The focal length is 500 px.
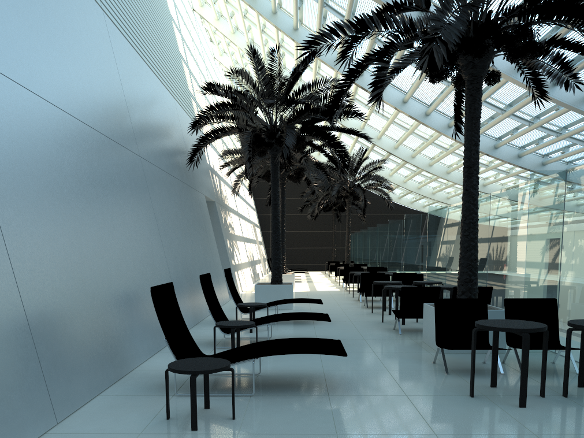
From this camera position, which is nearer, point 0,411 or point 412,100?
point 0,411

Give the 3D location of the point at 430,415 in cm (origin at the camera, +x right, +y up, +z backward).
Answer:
(128, -179, -440)

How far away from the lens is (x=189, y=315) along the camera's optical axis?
9870 mm

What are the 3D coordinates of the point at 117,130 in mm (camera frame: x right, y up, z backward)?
(-2792, 1386, -8468)

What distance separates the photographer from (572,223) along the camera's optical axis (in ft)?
23.3

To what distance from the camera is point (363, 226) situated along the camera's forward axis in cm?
3828

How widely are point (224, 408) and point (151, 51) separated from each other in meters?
10.6

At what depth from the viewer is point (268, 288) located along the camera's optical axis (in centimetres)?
1301

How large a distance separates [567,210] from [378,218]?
31.1 meters

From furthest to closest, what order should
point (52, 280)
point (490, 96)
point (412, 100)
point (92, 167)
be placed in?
1. point (412, 100)
2. point (490, 96)
3. point (92, 167)
4. point (52, 280)

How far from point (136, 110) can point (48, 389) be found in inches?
270

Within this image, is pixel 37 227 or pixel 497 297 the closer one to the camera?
pixel 37 227

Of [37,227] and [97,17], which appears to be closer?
[37,227]

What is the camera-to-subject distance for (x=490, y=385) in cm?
538

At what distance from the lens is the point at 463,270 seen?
25.6 feet

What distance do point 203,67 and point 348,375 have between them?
20.9m

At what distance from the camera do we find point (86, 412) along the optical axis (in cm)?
453

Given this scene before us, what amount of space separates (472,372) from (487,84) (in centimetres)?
528

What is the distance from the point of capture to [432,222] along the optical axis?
13.0 m

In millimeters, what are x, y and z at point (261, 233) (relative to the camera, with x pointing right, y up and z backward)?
(-2284, -1076, -38010)

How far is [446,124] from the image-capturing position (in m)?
19.7

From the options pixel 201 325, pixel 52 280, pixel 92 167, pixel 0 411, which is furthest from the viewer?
pixel 201 325

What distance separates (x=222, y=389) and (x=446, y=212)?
926 centimetres
